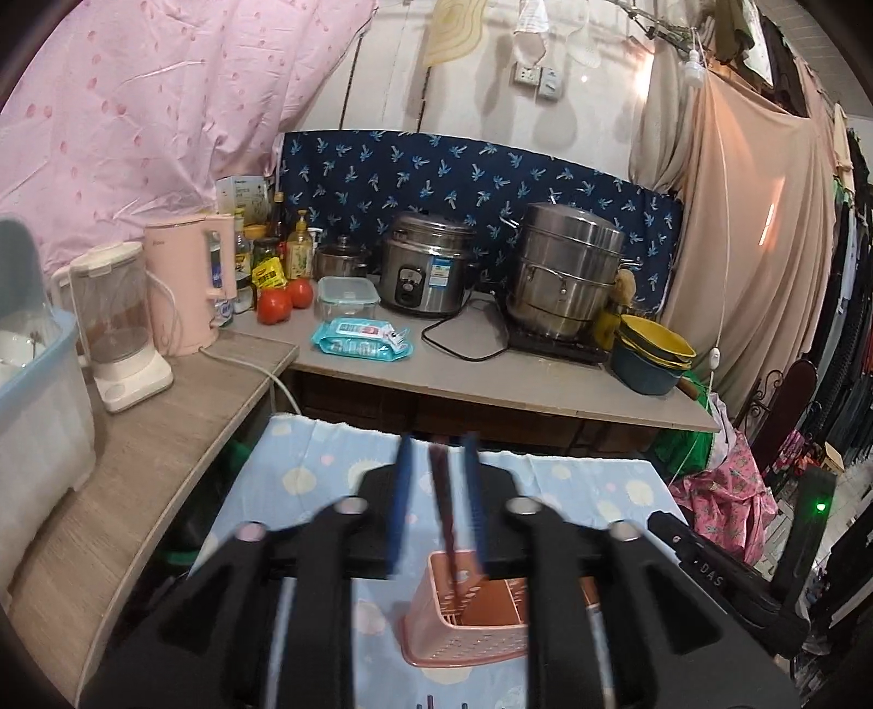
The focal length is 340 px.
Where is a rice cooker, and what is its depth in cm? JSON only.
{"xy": [426, 268], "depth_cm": 81.3}
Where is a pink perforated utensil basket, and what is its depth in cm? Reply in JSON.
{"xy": [470, 617], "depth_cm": 23.7}
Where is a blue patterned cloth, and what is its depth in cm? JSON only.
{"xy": [306, 469], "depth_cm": 39.4}
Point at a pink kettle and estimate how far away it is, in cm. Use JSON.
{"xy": [189, 284], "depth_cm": 45.0}
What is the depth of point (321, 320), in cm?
77.1
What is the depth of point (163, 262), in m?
0.399
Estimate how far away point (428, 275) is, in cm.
82.1
